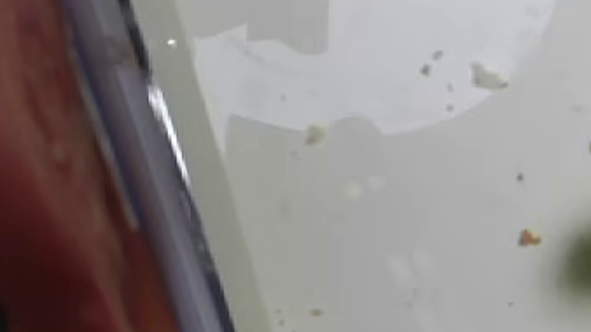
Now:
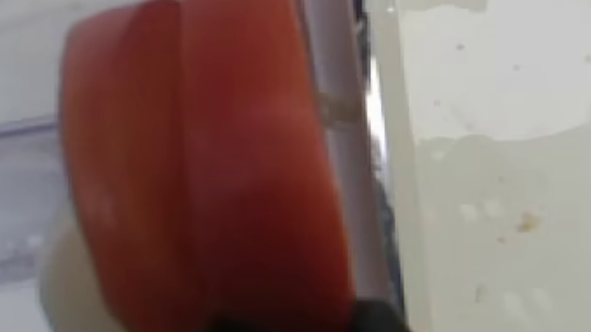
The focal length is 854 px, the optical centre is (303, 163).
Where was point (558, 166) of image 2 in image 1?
[330, 80]
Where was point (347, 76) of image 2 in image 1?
[124, 15]
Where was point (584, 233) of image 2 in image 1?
[365, 139]
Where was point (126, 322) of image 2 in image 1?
out of view
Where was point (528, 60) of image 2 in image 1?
out of view
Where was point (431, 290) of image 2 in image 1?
[238, 209]
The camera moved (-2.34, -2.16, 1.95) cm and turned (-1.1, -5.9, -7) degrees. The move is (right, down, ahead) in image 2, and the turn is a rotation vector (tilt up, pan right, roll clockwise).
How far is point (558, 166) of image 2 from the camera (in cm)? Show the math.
Match in image 1: (330, 80)
Lens distortion: small
Without the rotation = (330, 80) rotated by (1.1, 5.9, 7) degrees = (430, 72)
Parallax in x = 430 - 558 = -128 px
Pixels from centre = 430 - 303 = 127 px
Depth = (focal length * move right - pixels from centre * move ahead) / parallax = (854 * (-2.34) - 127 * 1.95) / (-128) = (-1998.36 - 247.65) / (-128) = -2246.01 / (-128) = 17.5 cm
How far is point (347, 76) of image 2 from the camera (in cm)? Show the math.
Match in image 1: (124, 15)
Lens distortion: small
Without the rotation = (124, 15) rotated by (1.1, 5.9, 7) degrees = (233, -15)
Parallax in x = 233 - 347 = -114 px
Pixels from centre = 233 - 303 = -70 px
Depth = (focal length * move right - pixels from centre * move ahead) / parallax = (854 * (-2.34) - (-70) * 1.95) / (-114) = (-1998.36 - (-136.5)) / (-114) = -1861.86 / (-114) = 16.3 cm
